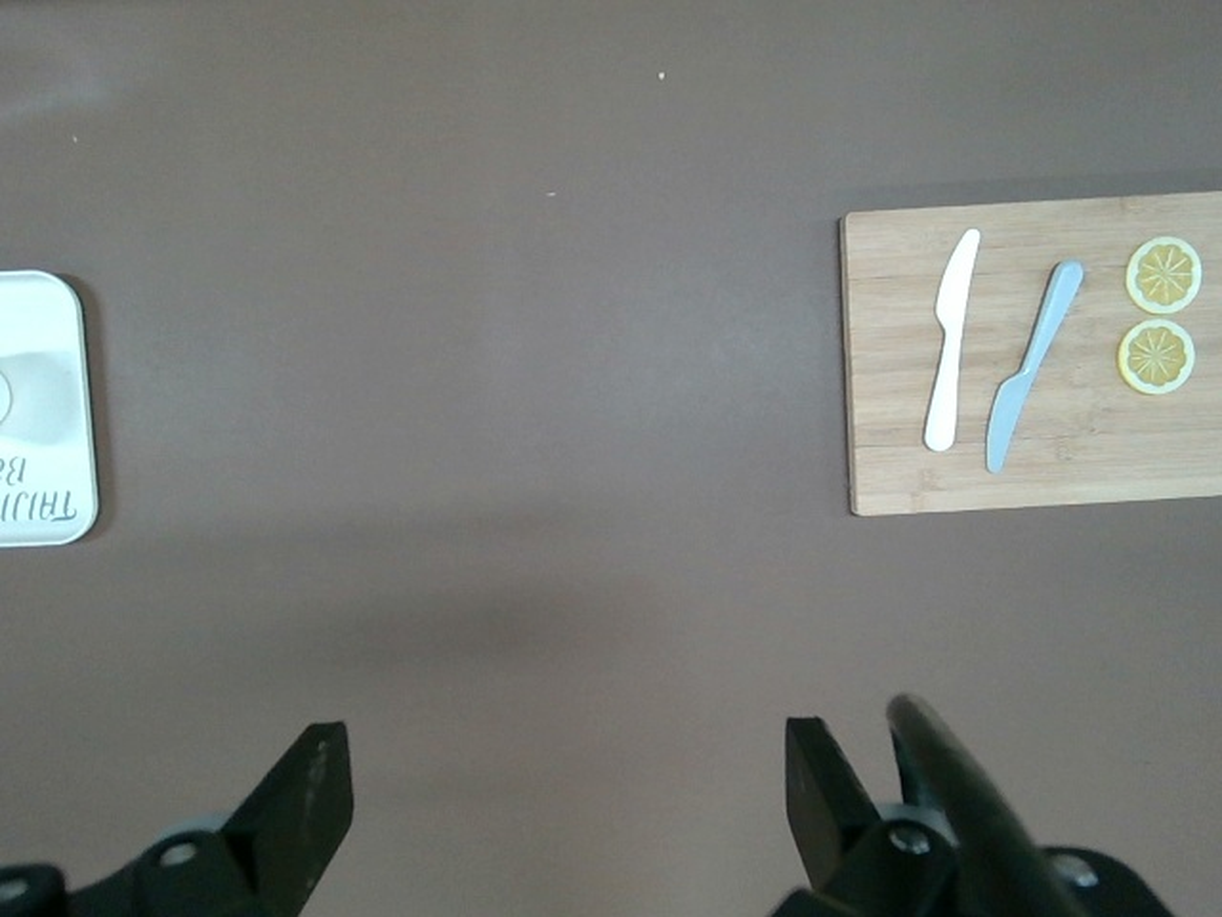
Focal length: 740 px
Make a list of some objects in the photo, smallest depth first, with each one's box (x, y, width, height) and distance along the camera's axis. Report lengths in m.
- light blue knife: [985, 262, 100, 212]; 0.568 m
- lemon slice: [1127, 237, 76, 78]; 0.569 m
- white knife: [924, 229, 57, 222]; 0.573 m
- lemon slice: [1117, 319, 78, 76]; 0.574 m
- wooden cutting board: [842, 193, 380, 323]; 0.579 m

